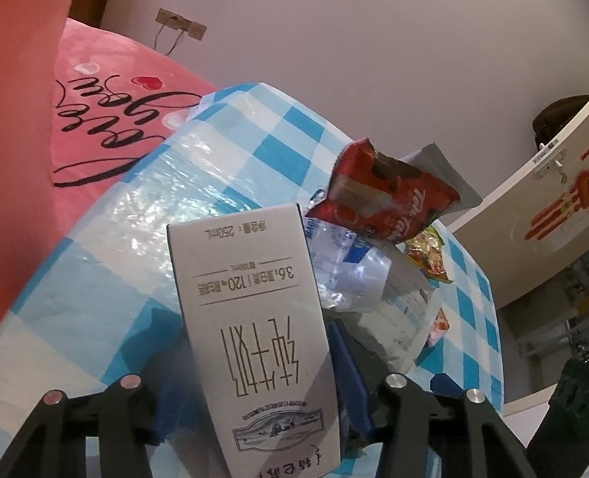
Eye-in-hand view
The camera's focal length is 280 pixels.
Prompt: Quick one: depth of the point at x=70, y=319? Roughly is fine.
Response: roughly 10 centimeters

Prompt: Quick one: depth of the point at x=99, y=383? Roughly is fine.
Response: roughly 10 centimeters

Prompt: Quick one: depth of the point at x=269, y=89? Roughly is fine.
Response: roughly 37 centimeters

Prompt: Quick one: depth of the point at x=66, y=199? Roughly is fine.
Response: roughly 23 centimeters

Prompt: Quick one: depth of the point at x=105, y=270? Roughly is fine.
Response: roughly 13 centimeters

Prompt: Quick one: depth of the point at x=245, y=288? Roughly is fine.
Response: roughly 10 centimeters

